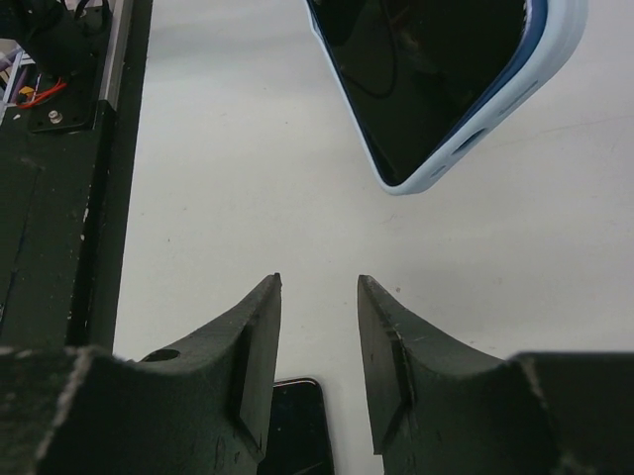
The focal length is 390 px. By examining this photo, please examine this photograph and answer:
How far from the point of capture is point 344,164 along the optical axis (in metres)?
0.383

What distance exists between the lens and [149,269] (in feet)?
1.150

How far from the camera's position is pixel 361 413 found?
29.1 cm

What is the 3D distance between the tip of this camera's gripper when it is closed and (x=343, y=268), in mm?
191

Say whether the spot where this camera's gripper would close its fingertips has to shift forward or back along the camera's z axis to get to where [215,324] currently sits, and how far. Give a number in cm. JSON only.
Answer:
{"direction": "back", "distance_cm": 5.2}

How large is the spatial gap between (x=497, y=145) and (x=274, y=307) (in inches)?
13.26

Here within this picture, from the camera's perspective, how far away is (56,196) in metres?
0.383

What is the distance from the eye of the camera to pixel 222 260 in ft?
1.145

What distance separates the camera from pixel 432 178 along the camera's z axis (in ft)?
0.398

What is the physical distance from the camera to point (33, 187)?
0.389 metres

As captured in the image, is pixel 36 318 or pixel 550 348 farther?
pixel 36 318

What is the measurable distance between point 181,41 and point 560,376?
543mm

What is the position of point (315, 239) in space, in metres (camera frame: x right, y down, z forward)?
(-0.005, 0.000, 0.351)

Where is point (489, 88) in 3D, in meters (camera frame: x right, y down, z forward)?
(0.040, -0.036, 0.092)

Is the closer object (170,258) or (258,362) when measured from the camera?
(258,362)

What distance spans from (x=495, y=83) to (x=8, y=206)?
0.457 meters

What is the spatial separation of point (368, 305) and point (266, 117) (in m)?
0.345

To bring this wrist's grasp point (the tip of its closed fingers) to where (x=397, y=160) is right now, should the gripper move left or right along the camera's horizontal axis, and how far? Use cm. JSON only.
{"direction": "right", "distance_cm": 2.7}

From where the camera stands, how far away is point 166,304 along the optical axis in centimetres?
33.6

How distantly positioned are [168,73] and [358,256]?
1.036 ft

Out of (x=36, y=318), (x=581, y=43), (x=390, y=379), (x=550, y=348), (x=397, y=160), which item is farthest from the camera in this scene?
(x=581, y=43)

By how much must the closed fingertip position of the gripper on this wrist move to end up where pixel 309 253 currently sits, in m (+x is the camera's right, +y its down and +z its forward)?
(-0.009, -0.004, 0.197)

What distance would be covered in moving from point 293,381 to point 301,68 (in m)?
0.336

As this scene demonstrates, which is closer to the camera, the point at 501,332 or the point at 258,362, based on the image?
the point at 258,362

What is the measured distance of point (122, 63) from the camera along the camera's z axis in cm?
47.0

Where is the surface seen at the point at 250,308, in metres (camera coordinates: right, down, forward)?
(-0.020, 0.019, 0.109)

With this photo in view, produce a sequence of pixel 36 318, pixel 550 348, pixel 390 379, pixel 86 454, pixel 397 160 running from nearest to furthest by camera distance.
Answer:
pixel 86 454 → pixel 390 379 → pixel 397 160 → pixel 550 348 → pixel 36 318
